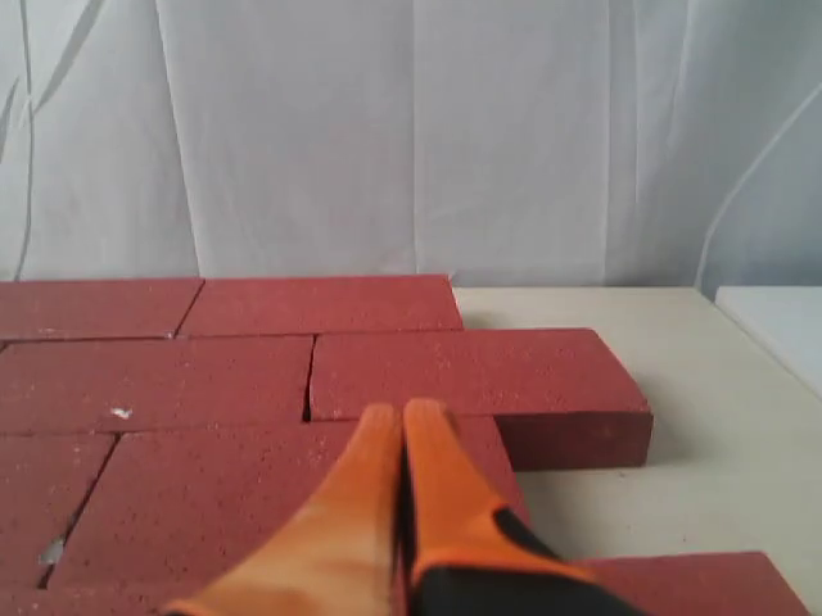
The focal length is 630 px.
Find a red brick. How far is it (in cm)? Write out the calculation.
Location: (252, 307)
Opposite edges: (192, 308), (453, 302)
Size in the image = sqrt((453 - 192)^2 + (308 - 302)^2) = 261 px
Real size: about 23.2 cm
Depth = focal length * real size / size in the image = 630 * 23.2 / 261 = 56.0 cm
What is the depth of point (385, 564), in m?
0.068
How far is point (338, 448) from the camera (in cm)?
38.9
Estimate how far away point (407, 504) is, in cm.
9.8
